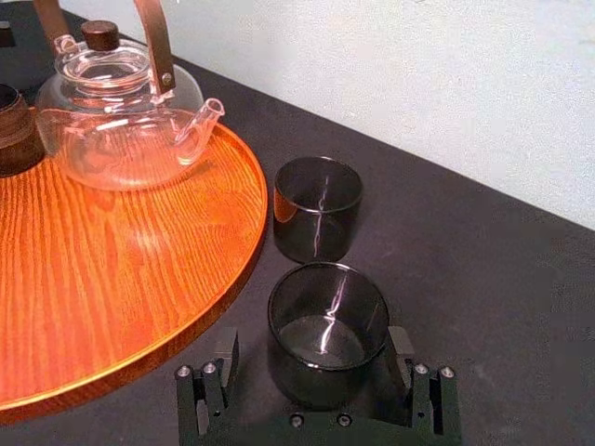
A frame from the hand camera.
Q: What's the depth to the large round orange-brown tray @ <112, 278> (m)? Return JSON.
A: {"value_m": 0.259}
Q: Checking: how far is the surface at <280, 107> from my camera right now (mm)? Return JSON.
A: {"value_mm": 467}
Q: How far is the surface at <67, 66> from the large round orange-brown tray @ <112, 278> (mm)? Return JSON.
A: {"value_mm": 175}
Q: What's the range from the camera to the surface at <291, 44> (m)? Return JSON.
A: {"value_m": 0.434}
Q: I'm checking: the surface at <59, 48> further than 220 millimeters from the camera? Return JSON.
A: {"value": true}
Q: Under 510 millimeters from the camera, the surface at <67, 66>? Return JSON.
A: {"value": true}
